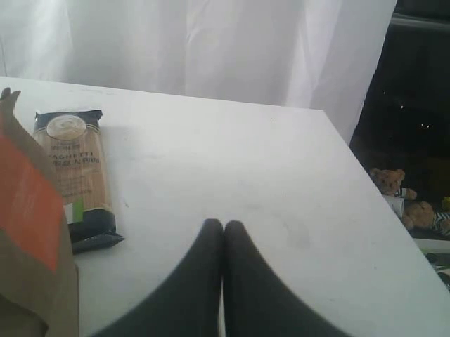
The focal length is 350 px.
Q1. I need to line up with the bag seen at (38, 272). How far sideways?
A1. left by 111 millimetres

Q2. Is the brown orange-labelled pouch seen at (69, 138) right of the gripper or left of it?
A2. left

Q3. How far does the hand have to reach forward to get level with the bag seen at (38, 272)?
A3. 73 millimetres

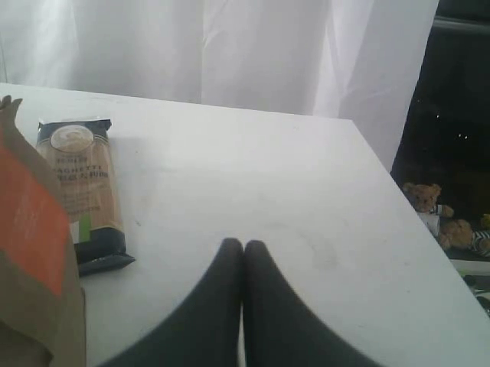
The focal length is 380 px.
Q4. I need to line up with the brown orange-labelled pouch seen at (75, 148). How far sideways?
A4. left by 204 millimetres

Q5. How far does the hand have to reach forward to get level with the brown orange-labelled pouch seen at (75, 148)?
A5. 348 millimetres

